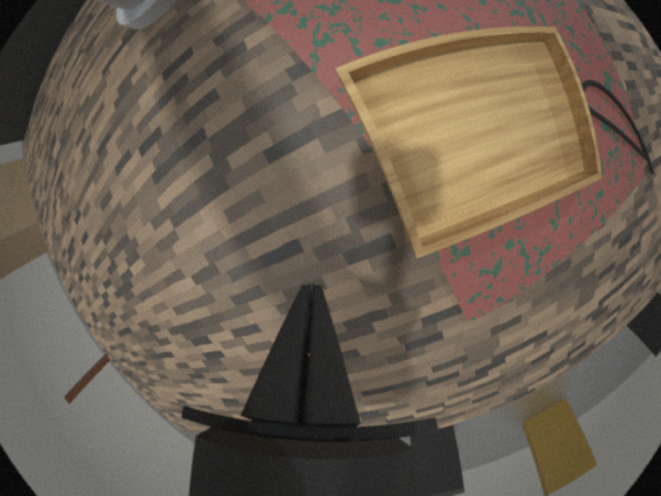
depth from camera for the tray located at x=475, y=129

Looks like 0.112 m.

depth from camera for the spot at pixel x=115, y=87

Looks like 0.127 m.

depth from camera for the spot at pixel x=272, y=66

Looks like 0.118 m.

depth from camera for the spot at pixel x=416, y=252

Looks like 0.128 m.

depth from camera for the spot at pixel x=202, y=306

Looks like 0.196 m.

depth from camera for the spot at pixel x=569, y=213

Looks like 0.117 m.

